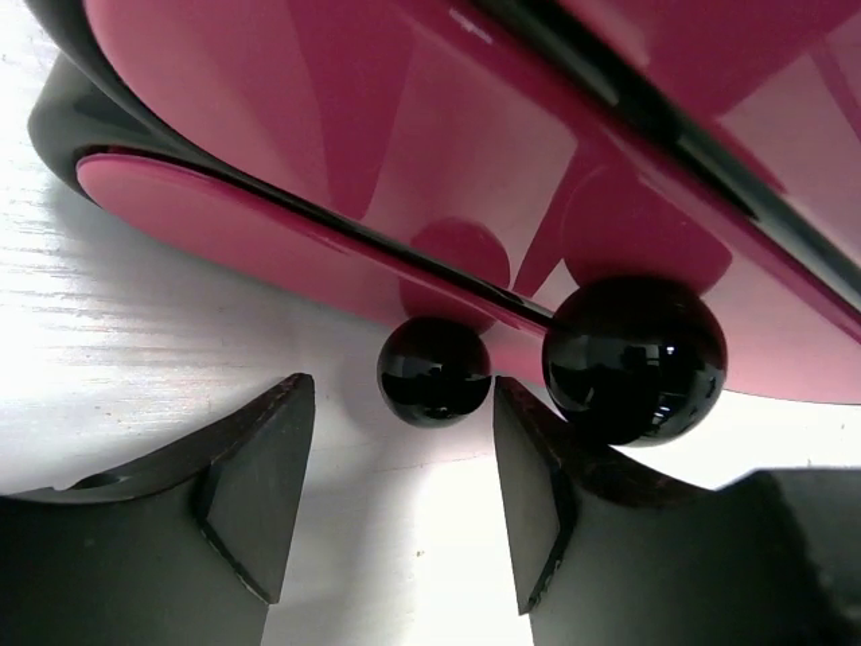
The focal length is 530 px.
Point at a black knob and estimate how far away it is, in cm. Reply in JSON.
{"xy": [635, 346], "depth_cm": 7.8}
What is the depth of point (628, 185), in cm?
6.4
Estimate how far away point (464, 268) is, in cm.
9.8
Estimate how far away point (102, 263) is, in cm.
13.2
